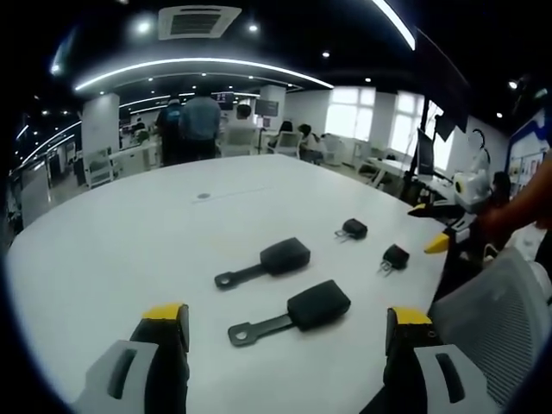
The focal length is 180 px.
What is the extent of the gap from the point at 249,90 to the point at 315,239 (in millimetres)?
6630

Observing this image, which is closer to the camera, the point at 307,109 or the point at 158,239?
the point at 158,239

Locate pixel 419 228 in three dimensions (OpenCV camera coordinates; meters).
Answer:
(0.431, 0.022, 0.470)

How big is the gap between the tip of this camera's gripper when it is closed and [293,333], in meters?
0.114

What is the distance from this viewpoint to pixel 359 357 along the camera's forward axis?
0.538 ft

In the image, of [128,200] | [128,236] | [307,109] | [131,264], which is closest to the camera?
[131,264]

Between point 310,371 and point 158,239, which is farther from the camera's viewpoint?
point 158,239

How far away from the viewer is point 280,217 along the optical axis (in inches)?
17.89

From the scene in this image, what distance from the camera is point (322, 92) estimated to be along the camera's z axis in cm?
439.7

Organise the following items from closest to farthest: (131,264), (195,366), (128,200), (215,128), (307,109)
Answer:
(195,366) < (131,264) < (128,200) < (215,128) < (307,109)

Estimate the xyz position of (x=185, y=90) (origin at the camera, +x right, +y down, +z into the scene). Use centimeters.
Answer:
(-301.3, -399.0, 384.6)

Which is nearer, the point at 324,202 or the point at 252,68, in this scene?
the point at 324,202

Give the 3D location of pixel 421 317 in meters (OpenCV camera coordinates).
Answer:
(0.080, 0.056, 0.074)

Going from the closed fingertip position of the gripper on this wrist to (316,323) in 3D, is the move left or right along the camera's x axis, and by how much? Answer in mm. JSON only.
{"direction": "right", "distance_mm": 36}

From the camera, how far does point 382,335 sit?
18.9 centimetres

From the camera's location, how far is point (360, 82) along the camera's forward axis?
3.441 metres

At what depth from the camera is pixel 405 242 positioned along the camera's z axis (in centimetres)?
39.7

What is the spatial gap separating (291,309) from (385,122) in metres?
4.603

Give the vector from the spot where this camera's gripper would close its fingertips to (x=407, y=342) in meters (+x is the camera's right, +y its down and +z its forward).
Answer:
(0.054, -0.002, -0.058)

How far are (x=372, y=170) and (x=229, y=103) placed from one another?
10.543 ft

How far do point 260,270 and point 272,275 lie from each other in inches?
0.88

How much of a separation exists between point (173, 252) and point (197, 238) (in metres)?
0.060

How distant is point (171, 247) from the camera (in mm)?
308

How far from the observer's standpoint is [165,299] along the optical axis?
0.207 m

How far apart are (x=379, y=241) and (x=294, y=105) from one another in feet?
20.877

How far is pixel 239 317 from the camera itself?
20.9 centimetres

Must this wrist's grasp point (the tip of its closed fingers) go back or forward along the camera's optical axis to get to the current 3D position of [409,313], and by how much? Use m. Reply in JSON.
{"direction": "back", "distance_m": 0.034}
